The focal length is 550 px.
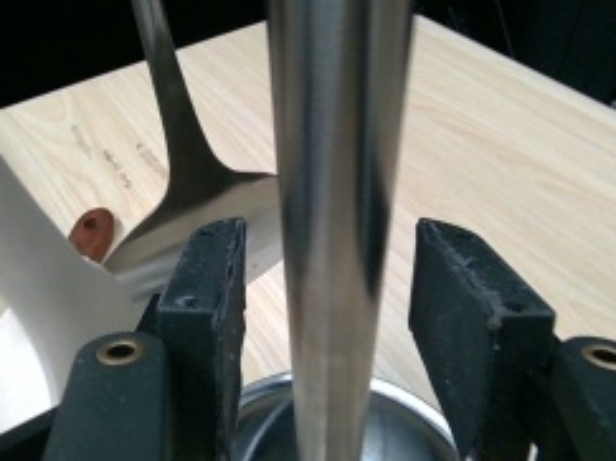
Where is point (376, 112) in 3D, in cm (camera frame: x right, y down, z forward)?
(0.7, -1.3, 6.1)

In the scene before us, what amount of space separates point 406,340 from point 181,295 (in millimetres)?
228

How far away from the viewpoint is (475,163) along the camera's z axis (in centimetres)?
38.6

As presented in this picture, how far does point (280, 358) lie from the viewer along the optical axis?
27.7cm

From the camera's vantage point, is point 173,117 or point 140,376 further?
point 173,117

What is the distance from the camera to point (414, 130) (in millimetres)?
414

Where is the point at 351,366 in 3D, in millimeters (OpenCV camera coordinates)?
(7, 23, 95)

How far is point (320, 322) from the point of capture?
87 millimetres

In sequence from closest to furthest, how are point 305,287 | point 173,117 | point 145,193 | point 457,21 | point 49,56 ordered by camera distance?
1. point 305,287
2. point 173,117
3. point 145,193
4. point 49,56
5. point 457,21

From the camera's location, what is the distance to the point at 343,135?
62mm

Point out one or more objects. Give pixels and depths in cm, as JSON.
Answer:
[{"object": "steel stand pole", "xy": [335, 170], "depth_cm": 6.6}]

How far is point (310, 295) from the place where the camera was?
0.273 ft

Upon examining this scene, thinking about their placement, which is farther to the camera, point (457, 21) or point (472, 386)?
point (457, 21)

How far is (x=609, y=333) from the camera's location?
0.951ft

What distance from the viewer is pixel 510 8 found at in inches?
52.08

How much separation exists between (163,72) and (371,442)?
0.608 feet

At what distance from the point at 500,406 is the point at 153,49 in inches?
3.83
